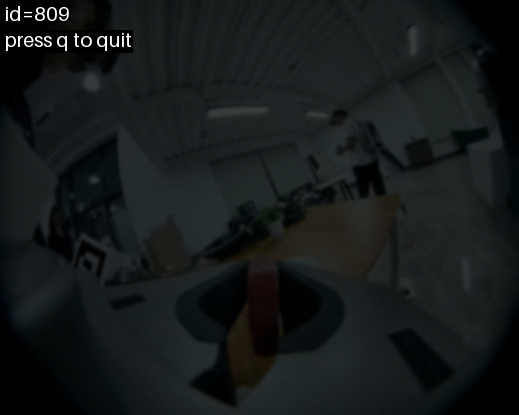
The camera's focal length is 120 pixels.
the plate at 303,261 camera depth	37 centimetres.
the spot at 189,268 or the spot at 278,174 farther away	The spot at 278,174.
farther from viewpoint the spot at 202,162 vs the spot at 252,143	The spot at 252,143.
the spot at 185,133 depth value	219 centimetres.
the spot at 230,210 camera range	339 centimetres.
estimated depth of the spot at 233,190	350 centimetres.
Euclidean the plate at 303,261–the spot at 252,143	404 centimetres.
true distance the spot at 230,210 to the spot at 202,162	156 centimetres.
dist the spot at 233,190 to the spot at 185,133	191 centimetres.
